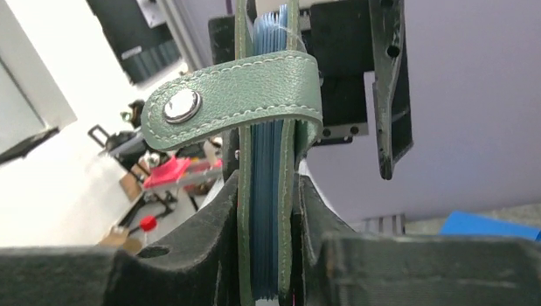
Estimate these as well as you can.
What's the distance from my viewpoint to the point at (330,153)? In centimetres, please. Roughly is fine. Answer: 82 centimetres
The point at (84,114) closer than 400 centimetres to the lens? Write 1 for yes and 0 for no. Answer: 1
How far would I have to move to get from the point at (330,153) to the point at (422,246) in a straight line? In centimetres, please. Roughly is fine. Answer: 80 centimetres
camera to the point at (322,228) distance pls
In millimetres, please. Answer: 88 millimetres
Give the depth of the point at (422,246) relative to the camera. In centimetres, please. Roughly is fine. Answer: 3 centimetres
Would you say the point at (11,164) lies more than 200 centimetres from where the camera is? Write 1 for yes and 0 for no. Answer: 1
